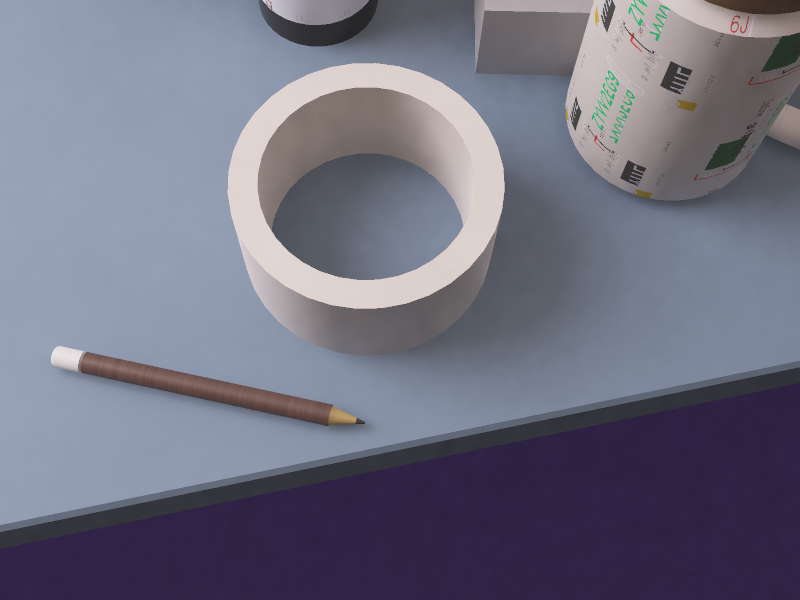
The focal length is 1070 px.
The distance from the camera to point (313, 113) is 0.39 meters.
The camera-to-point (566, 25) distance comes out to 0.42 meters.
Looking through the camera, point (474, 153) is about 0.38 meters away.
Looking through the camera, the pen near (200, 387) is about 0.39 meters away.
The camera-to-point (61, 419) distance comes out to 0.39 meters.
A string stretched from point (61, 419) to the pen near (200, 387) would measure 0.05 meters.
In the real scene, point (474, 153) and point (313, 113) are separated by 0.06 meters, point to point.
